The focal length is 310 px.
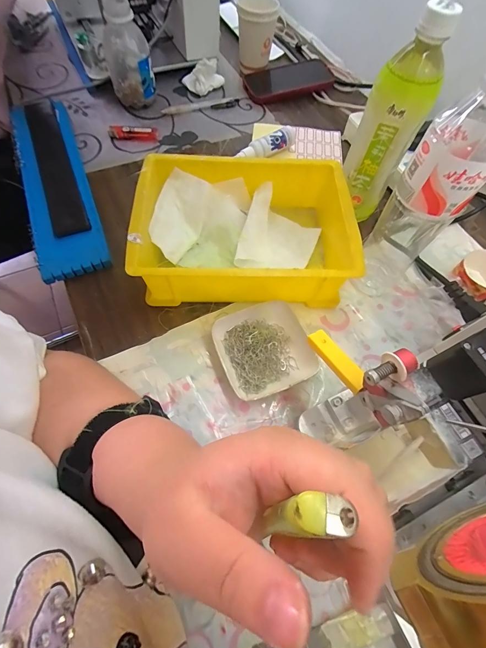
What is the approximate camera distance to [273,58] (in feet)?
1.977

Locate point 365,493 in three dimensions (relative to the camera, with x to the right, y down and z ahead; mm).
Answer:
(41, 57, 104)

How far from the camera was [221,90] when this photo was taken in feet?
1.839

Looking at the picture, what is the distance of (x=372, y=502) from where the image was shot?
0.337 ft

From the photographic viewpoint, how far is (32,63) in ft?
1.767

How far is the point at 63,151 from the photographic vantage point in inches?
17.56

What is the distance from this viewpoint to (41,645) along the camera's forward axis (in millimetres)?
140

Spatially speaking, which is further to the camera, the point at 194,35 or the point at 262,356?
the point at 194,35

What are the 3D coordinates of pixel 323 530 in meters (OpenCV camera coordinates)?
(0.022, 0.058, 0.085)

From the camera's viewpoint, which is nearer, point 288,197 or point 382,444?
point 382,444

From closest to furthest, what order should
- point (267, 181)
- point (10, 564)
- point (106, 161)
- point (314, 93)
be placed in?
point (10, 564), point (267, 181), point (106, 161), point (314, 93)

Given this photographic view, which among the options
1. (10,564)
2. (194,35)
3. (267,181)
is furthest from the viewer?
(194,35)

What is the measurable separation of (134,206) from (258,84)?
43.8 cm

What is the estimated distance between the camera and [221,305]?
36.7 cm

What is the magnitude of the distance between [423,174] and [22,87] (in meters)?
0.657

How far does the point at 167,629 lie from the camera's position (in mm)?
191

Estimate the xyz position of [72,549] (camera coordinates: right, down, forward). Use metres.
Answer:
(-0.095, 0.125, 0.172)

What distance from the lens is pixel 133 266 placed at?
0.299 m

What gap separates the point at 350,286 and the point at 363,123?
0.603 ft

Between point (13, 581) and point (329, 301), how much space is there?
1.114 ft

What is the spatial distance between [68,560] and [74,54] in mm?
750

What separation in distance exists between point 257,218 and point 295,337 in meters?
0.158

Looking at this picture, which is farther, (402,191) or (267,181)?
(267,181)
